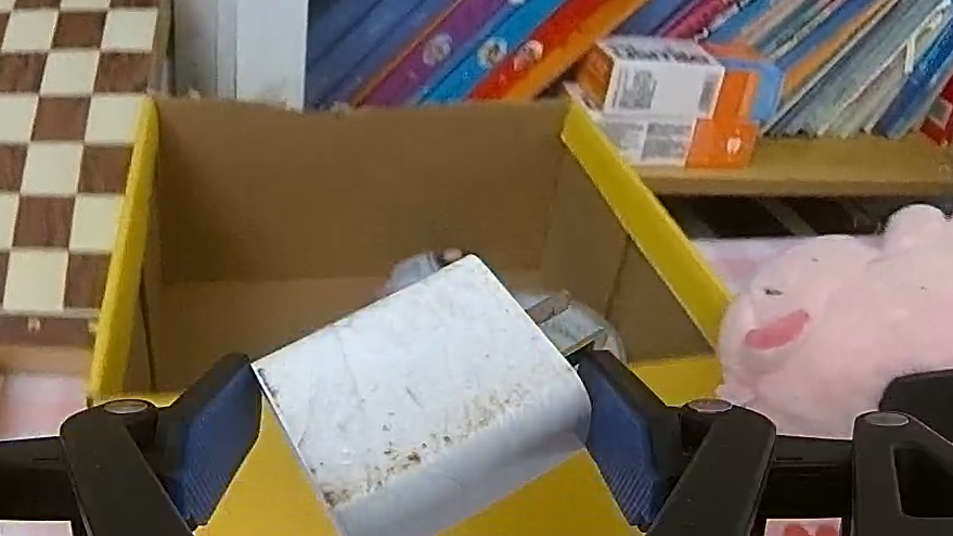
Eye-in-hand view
teleop here, will the white block at <435, 400> fit between the pads at 0.09 metres open? Return JSON.
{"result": true}
Can you tell me whether the pink plush at <839, 317> or the white block at <435, 400> is closer to the camera? Return JSON.
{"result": "white block"}
